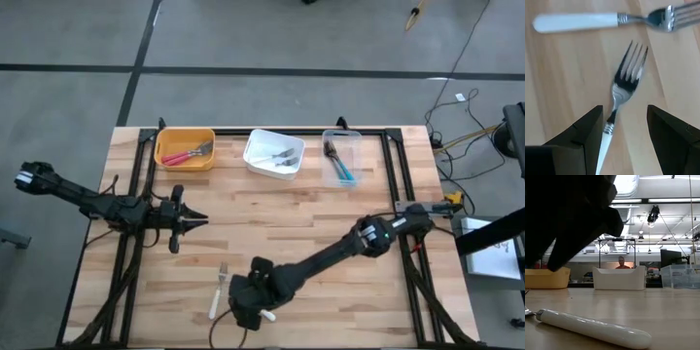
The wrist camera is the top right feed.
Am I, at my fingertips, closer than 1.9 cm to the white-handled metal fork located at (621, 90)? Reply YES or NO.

NO

